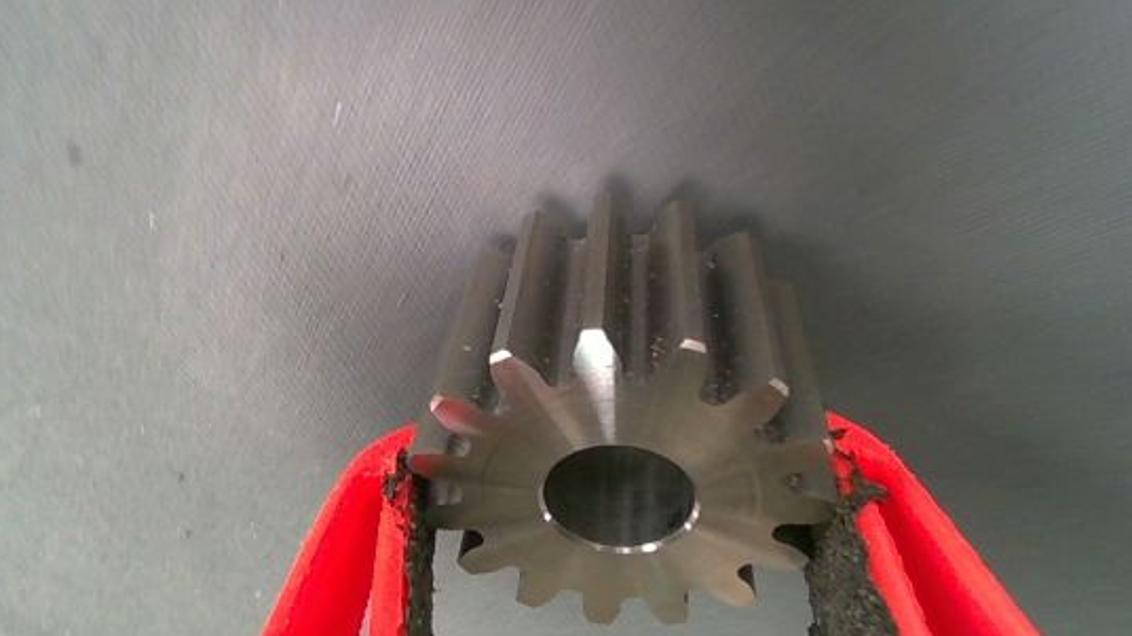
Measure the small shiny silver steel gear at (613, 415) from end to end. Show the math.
Actual size ~ 4.0 cm
Edge pixels: (413, 466), (808, 366)
Size in pixels = sqrt((808 - 413)**2 + (466 - 366)**2) = 407 px
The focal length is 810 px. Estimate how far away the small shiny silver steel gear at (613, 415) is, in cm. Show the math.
Distance from the camera = focal length * actual size / size in pixels = 810 * 4.0 / 407 = 8.0 cm
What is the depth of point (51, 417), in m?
0.13
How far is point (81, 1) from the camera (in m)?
0.09
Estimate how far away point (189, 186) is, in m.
0.10
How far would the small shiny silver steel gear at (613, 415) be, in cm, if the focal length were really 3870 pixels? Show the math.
Distance from the camera = focal length * actual size / size in pixels = 3870 * 4.0 / 407 = 38.0 cm
